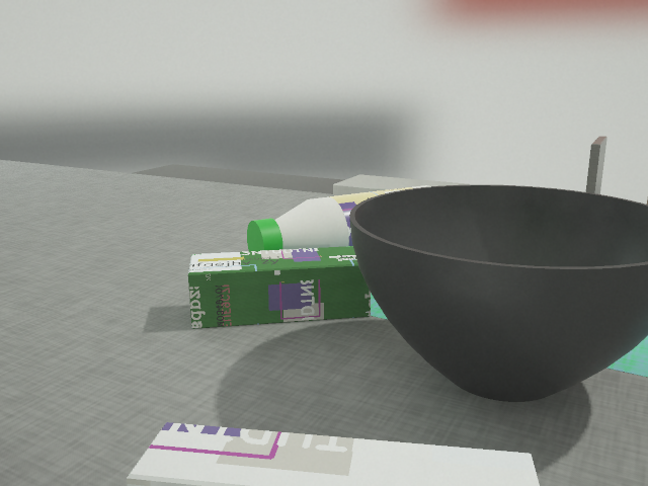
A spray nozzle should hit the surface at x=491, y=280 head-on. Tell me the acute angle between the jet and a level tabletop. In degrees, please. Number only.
5

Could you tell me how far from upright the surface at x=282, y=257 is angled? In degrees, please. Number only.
90

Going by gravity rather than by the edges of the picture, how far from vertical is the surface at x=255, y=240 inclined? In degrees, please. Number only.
0

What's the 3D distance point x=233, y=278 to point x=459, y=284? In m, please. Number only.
0.151

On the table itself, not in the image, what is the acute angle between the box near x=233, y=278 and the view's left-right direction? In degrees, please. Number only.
9

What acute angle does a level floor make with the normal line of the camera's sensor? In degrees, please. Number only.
16

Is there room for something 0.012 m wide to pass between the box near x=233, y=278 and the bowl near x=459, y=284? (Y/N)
Y

